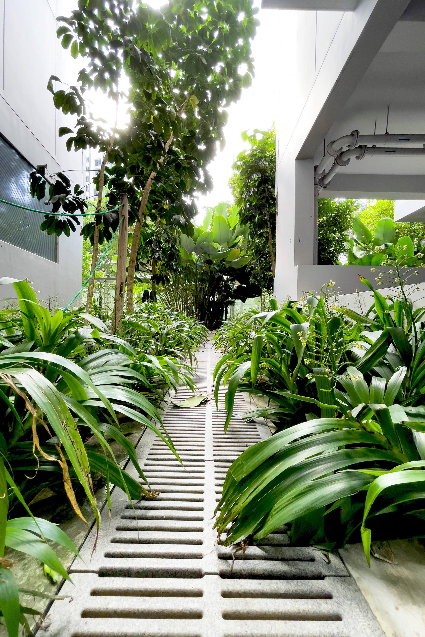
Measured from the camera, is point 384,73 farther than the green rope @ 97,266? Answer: yes
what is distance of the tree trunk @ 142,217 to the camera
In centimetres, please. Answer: 412.8 centimetres
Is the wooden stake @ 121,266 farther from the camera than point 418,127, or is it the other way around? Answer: point 418,127
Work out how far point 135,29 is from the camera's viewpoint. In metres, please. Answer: 3.049 metres
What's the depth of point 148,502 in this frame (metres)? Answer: 1.668 metres
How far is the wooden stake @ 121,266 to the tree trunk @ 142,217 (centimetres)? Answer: 77.8 centimetres
